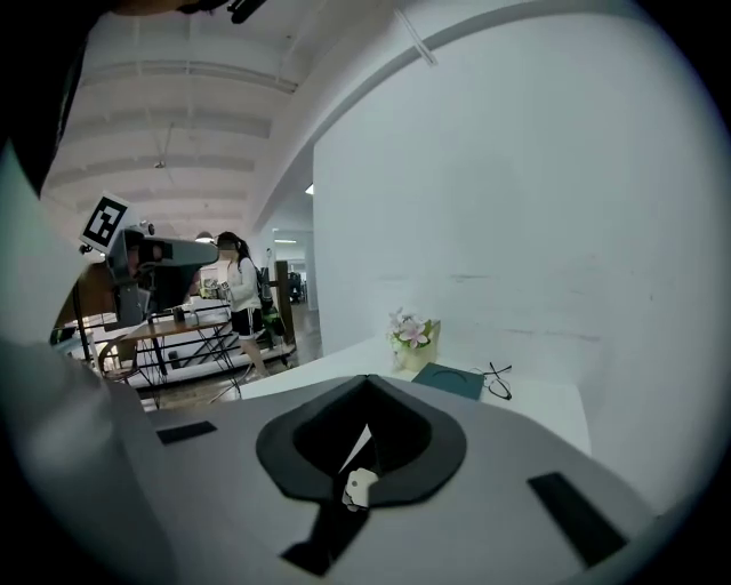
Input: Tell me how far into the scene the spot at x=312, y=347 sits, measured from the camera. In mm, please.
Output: 2605 mm.
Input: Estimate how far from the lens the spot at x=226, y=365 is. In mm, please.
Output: 1620 mm.
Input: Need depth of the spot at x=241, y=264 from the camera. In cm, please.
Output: 127.3 cm.
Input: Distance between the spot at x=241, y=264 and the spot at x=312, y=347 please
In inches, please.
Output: 69.8 in.
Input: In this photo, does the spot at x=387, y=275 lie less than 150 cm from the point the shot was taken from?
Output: Yep.
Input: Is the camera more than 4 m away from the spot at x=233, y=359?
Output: Nope.
